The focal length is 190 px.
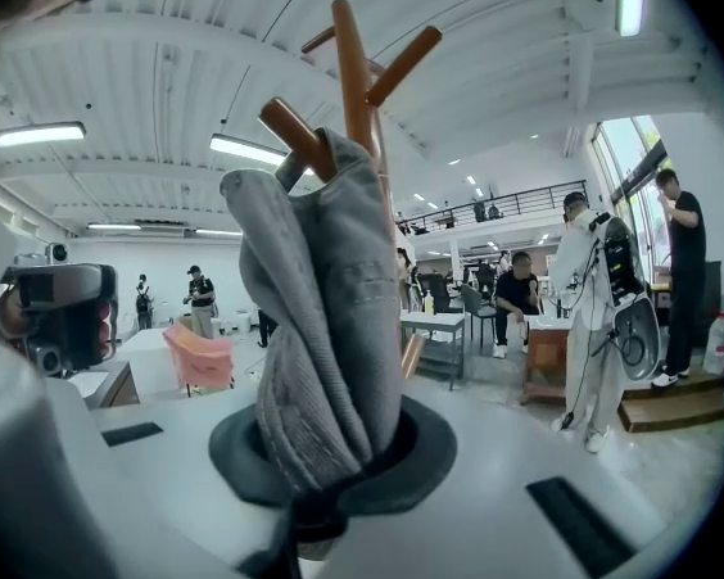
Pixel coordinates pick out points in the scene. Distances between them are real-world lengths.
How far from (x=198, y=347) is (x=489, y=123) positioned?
401.4 centimetres

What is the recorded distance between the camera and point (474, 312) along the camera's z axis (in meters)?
2.247

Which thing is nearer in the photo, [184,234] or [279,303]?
[279,303]

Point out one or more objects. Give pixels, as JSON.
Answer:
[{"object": "cap", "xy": [316, 293]}]

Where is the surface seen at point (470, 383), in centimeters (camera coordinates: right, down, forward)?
(116.9, 101.1, 187.9)

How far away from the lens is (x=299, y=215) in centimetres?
8.3

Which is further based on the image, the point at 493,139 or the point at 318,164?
the point at 493,139

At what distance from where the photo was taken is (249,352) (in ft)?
10.807

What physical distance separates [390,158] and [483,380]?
2.831 m

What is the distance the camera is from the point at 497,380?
67.48 inches

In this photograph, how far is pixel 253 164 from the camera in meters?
2.074

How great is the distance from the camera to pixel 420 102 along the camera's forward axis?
134.8 centimetres

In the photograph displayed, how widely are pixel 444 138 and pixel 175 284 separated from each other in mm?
5752

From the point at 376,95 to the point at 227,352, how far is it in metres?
2.433

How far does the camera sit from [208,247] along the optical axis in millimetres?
3713

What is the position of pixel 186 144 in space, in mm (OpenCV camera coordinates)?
(-1933, -1602, 1302)

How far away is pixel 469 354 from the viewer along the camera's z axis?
83.10 inches
